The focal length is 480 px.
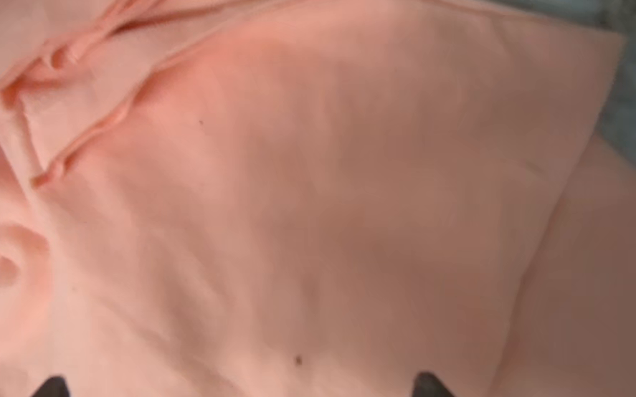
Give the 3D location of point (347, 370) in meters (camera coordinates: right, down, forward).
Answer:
(0.007, 0.044, 0.148)

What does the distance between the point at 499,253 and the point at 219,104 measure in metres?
0.093

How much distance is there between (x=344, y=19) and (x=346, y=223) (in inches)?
2.32

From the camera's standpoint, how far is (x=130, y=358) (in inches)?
5.87

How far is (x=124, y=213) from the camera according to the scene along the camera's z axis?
15.4cm

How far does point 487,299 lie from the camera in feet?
0.482

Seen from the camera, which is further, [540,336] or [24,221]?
[24,221]

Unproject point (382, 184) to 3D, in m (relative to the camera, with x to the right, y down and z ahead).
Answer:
(0.018, -0.005, 0.152)

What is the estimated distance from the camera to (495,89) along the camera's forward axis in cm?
14.8

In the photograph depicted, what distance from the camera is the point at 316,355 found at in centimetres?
14.8

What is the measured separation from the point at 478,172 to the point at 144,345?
11.1 centimetres

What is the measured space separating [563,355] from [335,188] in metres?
0.071

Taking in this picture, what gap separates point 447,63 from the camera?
0.149m

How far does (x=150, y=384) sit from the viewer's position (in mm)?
149

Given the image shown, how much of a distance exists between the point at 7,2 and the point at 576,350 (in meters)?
0.211

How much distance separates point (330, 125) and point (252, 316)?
60 mm

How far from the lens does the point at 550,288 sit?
14.7cm

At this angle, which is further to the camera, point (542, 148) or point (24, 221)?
point (24, 221)

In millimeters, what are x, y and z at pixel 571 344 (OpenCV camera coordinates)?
(64, 34, 145)

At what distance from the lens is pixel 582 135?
0.463ft
